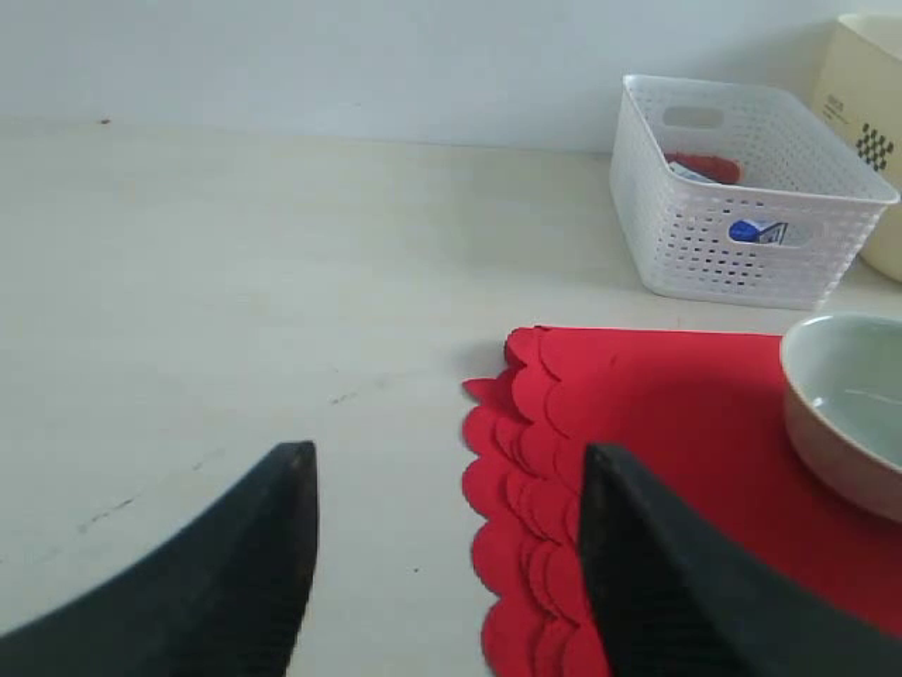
<question>After going 100 mm forward, am I still short of the red cloth near x=691, y=401? Return JSON.</question>
<answer>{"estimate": true}</answer>
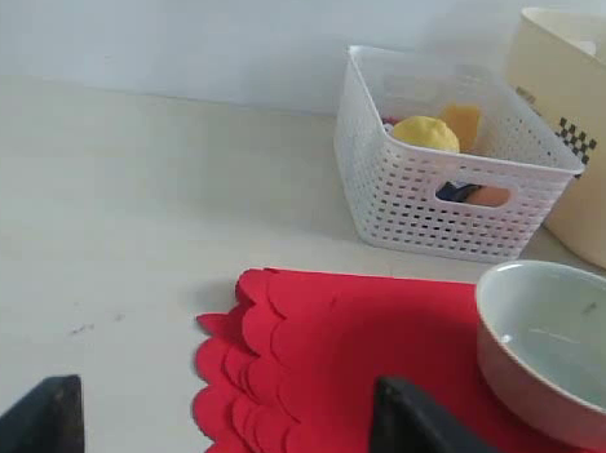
<question>After going 160 mm forward, am I still short of the red cloth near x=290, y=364? Return JSON.</question>
<answer>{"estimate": true}</answer>
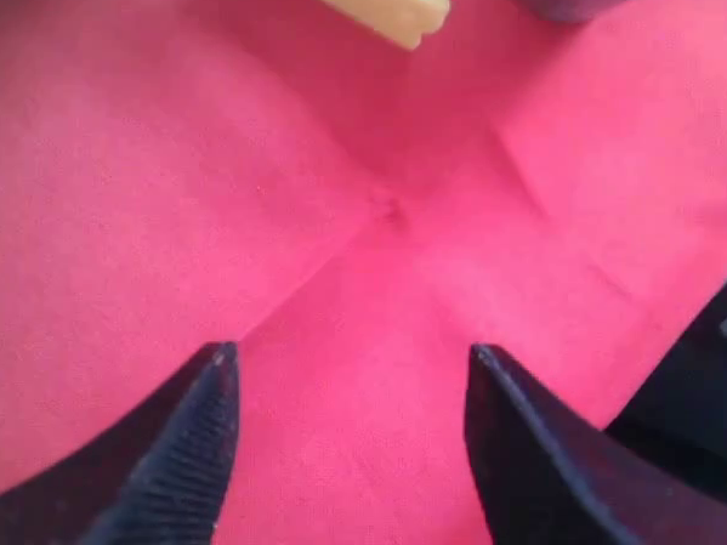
<question>After going 44 mm forward, am I still short of the red cloth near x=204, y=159? Return JSON.</question>
<answer>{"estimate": true}</answer>
